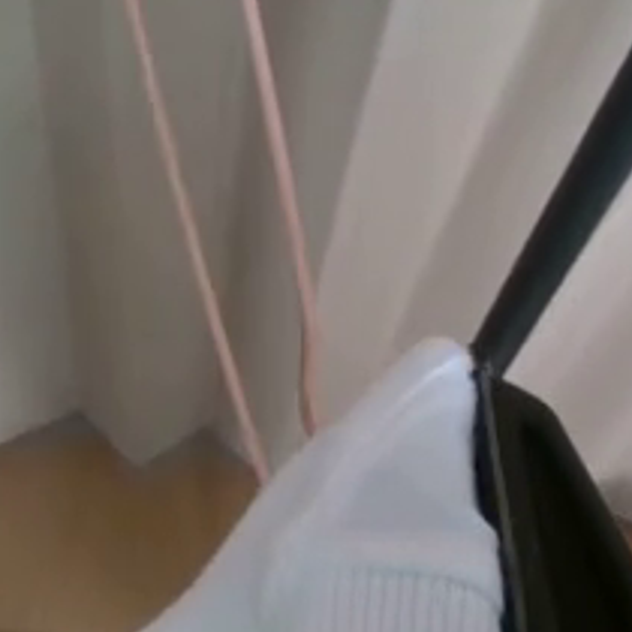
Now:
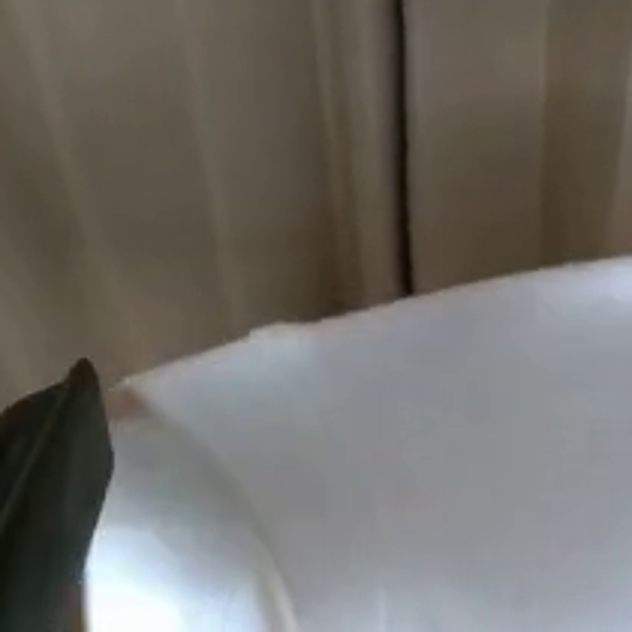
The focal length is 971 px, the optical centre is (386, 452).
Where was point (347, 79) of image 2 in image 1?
out of view
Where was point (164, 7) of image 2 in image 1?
out of view
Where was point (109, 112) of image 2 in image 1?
out of view
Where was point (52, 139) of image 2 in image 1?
out of view
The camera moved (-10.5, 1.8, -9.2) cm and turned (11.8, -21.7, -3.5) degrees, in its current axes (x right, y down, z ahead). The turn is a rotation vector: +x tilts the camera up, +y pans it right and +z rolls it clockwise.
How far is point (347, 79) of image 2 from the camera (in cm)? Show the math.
Match in image 1: out of view, so can't triangulate
Depth by eye ≈ 78.6 cm
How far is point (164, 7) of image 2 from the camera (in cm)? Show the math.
Match in image 1: out of view, so can't triangulate
Depth by eye ≈ 76.5 cm
